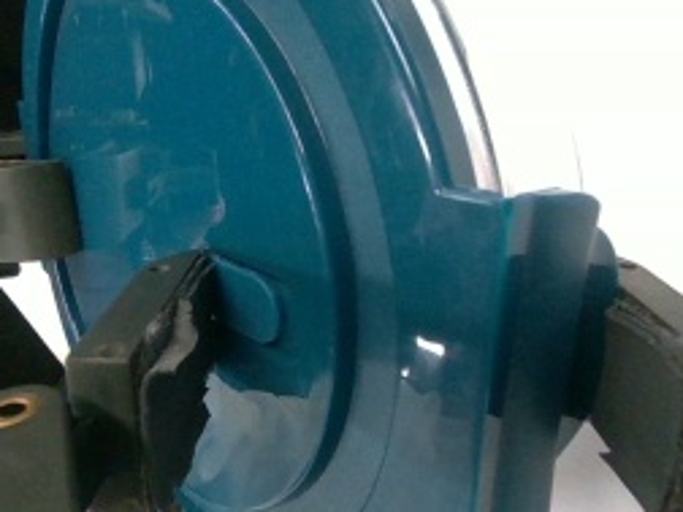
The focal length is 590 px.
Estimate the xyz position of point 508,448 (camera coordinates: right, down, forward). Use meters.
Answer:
(0.020, 0.023, 0.069)

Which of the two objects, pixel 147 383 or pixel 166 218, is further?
pixel 166 218

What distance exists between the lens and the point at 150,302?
7.7 cm

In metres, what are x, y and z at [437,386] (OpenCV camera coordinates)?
(0.011, 0.015, 0.069)

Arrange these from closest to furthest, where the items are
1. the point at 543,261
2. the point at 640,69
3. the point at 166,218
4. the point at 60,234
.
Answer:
the point at 543,261 < the point at 166,218 < the point at 640,69 < the point at 60,234

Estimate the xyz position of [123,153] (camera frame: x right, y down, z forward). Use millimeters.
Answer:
(-48, -23, 128)

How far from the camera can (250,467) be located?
0.103 meters

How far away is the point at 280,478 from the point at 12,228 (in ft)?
0.388

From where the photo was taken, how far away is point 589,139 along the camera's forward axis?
0.492 ft

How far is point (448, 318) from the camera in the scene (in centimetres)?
6.6

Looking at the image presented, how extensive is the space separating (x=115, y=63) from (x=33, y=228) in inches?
2.84

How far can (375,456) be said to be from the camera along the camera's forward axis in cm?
8.2

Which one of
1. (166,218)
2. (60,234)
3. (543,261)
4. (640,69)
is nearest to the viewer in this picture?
(543,261)

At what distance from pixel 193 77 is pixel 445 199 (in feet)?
0.167

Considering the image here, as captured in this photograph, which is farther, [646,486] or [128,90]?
[128,90]

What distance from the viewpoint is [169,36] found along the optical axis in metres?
0.097

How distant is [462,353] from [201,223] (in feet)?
0.173

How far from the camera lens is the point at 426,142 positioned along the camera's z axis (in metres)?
0.064

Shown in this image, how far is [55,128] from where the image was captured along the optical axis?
16.7cm

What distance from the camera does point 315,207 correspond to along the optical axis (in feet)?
0.247

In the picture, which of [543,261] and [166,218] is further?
[166,218]

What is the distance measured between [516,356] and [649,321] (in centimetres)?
2.1

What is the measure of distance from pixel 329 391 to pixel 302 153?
0.107 ft
